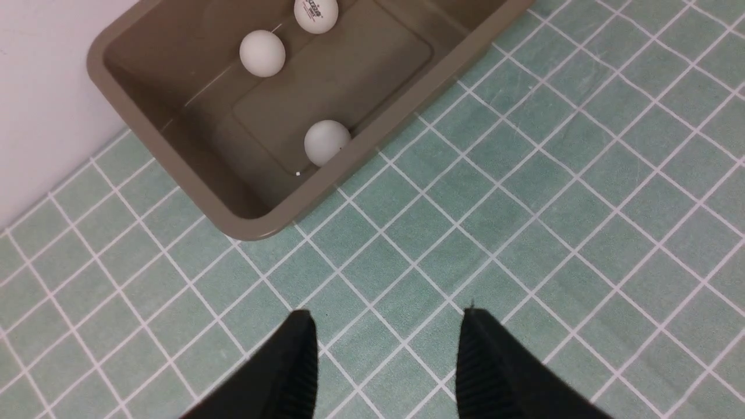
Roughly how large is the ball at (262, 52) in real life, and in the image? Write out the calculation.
Physical size: about 3.9 cm
Opposite edges: (262, 30), (262, 77)
Size in pixels = 77 - 30 = 47 px
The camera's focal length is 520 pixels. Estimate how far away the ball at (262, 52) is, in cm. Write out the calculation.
Distance from the camera = focal length * physical size / size in pixels = 520 * 3.9 / 47 = 43.1 cm
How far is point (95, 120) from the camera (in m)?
0.467
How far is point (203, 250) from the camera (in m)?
0.441
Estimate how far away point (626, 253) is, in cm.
39.6
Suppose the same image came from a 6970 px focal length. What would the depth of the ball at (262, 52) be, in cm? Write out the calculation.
Distance from the camera = focal length * physical size / size in pixels = 6970 * 3.9 / 47 = 578.4 cm
